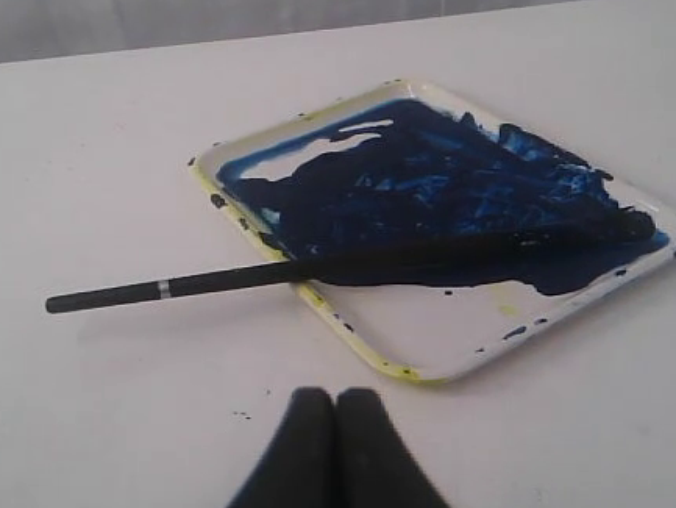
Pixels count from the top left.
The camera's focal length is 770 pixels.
Tell me which of point (149,472) and point (528,282) is more distant from the lens. Answer: point (528,282)
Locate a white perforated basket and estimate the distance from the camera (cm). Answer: No white perforated basket in this image
Let me know whether the tray @ (453,336) is farther from the camera than 25 cm. (Y/N) Answer: Y
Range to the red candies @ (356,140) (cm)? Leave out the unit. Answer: Not in frame
